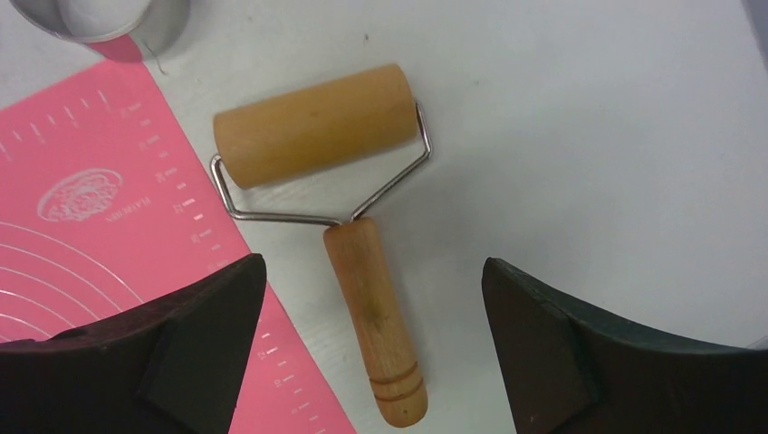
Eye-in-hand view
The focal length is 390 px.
to reach the wooden roller at [302, 131] do the jaws go right?
no
